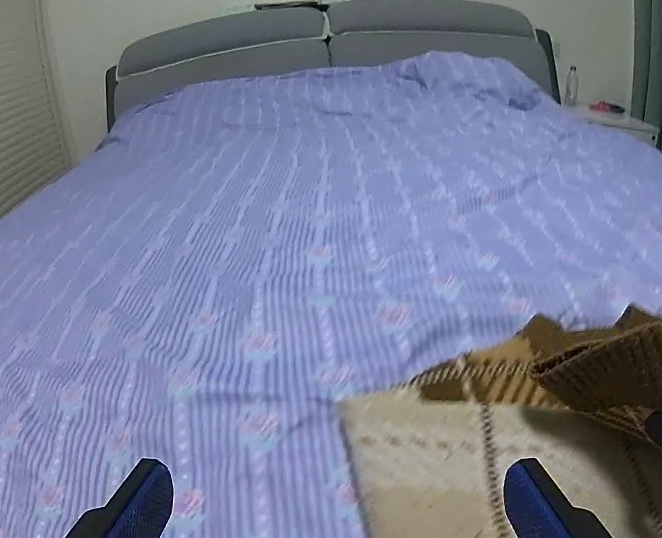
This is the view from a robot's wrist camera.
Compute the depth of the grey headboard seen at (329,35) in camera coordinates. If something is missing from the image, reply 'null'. 5.2ft
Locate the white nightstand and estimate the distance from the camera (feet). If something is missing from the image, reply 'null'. (618,122), 5.5ft
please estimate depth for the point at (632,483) 0.6ft
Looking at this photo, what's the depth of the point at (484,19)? 5.1ft
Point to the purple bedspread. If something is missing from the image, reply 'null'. (272,227)
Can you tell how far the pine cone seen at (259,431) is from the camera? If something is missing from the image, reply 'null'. null
